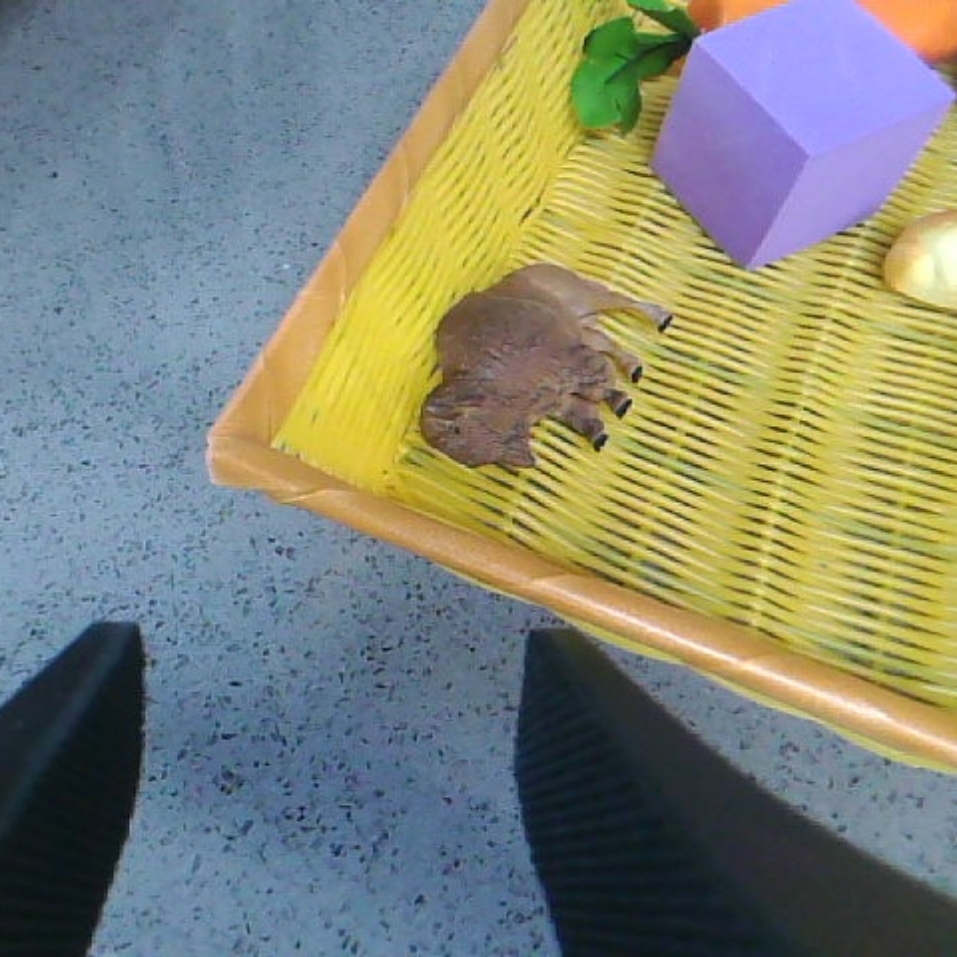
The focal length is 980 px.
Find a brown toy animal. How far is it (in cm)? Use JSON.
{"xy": [521, 367], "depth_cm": 28.9}
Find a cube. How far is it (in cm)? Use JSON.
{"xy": [800, 120], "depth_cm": 30.5}
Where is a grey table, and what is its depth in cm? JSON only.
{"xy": [24, 399], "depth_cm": 32.9}
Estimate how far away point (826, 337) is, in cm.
32.9
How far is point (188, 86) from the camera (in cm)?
40.7
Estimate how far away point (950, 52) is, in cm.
38.9
